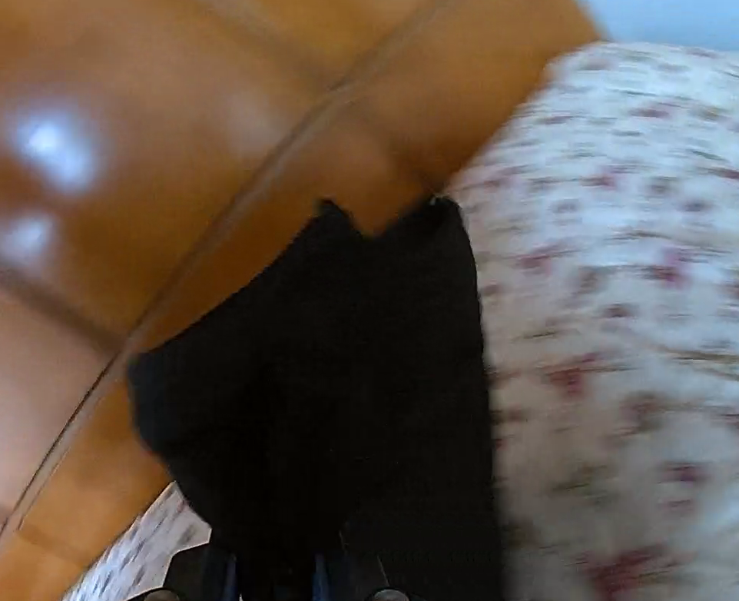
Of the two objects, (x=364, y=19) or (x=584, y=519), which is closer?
(x=584, y=519)

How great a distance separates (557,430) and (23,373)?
1.912ft

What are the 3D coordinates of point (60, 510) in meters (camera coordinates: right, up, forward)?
(-0.460, -0.308, 0.547)

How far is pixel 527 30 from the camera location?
522 millimetres

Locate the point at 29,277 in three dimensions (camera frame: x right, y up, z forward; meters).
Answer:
(-0.382, 0.042, 0.440)

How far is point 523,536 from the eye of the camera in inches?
8.48

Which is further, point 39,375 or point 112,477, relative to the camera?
point 112,477

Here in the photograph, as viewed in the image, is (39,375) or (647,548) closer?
(647,548)

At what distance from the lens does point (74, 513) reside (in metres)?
0.55

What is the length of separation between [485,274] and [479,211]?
9.2cm

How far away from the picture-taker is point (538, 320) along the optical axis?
31.5 cm

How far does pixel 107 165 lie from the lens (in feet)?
1.42

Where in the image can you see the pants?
(329, 372)

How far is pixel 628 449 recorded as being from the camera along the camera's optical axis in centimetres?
20.7

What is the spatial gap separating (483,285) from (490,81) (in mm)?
311

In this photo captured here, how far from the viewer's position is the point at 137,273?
0.48m

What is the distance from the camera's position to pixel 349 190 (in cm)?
52.9

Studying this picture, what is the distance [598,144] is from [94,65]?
0.49m
